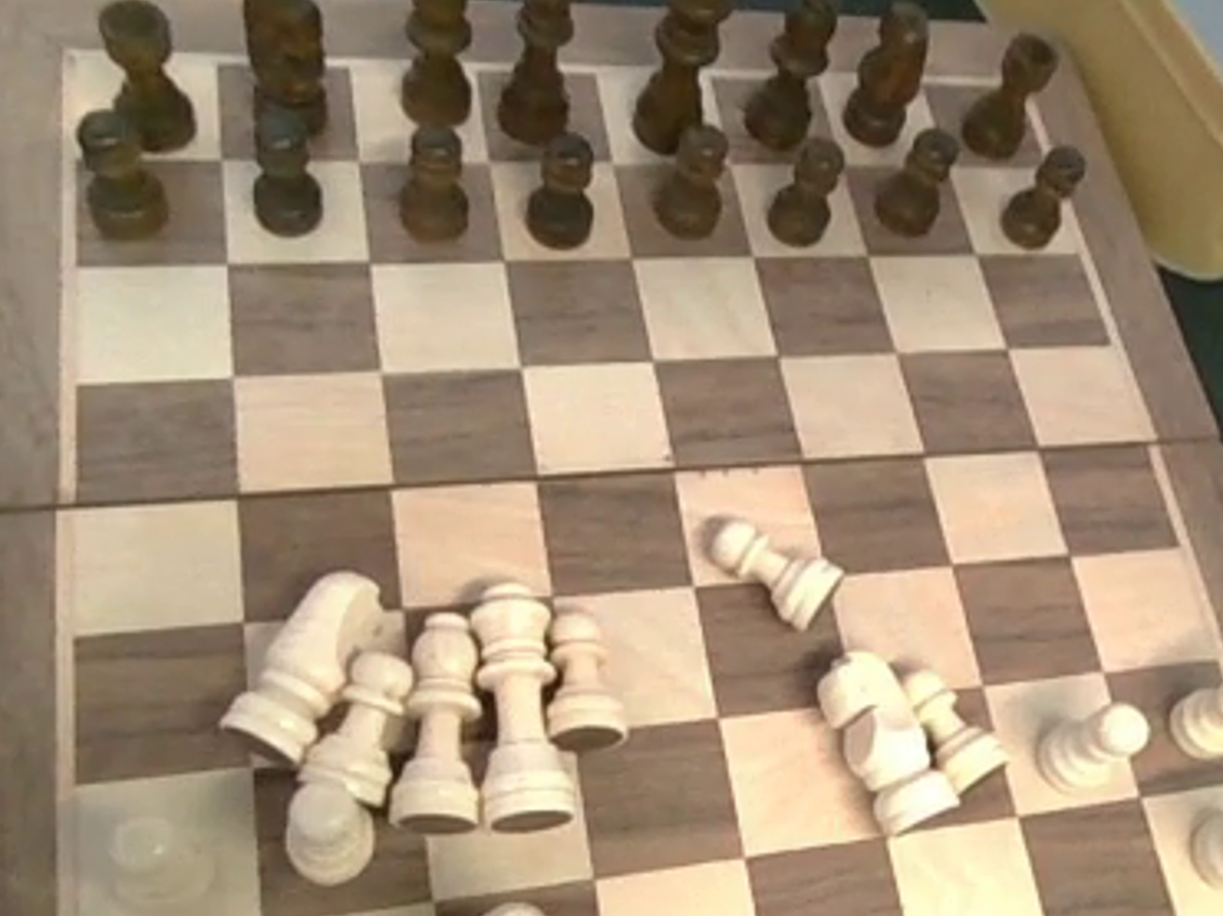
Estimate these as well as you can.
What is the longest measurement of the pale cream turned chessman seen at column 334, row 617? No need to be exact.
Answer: 37 mm
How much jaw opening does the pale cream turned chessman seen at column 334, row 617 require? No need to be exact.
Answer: 15 mm
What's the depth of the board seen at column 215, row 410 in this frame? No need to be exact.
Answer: 270 mm
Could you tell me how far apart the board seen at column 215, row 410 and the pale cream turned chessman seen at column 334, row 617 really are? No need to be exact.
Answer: 62 mm
